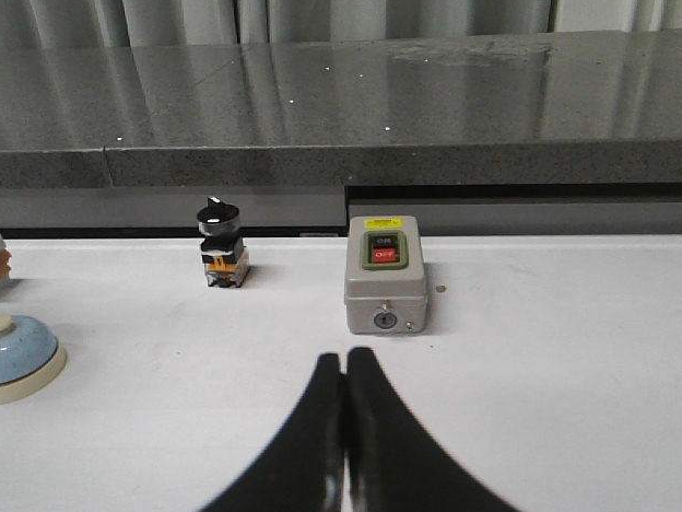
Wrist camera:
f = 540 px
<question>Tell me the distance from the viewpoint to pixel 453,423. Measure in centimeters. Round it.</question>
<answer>32 cm</answer>
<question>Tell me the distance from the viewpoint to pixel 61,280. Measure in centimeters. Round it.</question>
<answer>49 cm</answer>
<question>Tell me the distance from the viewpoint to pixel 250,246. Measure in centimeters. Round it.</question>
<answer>52 cm</answer>
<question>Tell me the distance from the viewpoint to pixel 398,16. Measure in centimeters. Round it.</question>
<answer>103 cm</answer>
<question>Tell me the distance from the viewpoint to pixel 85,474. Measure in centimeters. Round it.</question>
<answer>31 cm</answer>
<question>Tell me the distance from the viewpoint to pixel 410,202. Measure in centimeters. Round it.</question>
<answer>51 cm</answer>
